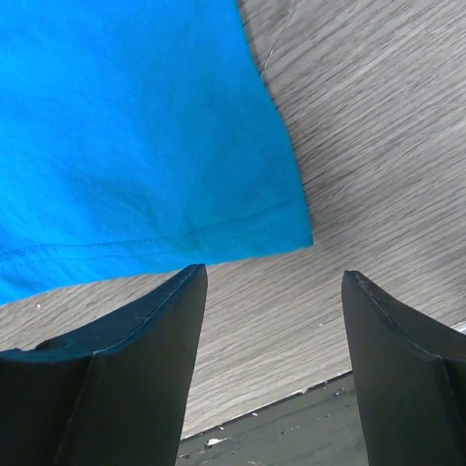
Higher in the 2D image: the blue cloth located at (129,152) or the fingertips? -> the blue cloth located at (129,152)
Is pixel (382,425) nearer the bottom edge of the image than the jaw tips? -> yes
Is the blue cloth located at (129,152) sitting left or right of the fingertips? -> left
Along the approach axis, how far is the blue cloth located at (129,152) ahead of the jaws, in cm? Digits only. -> 3.7
